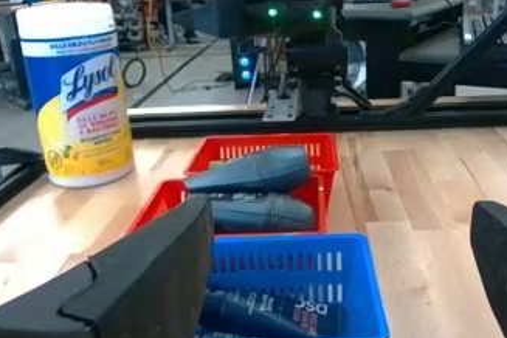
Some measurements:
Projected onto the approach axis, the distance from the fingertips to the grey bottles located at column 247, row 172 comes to 13.0 inches.
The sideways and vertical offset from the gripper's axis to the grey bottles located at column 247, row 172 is 2.3 inches left and 5.5 inches down.
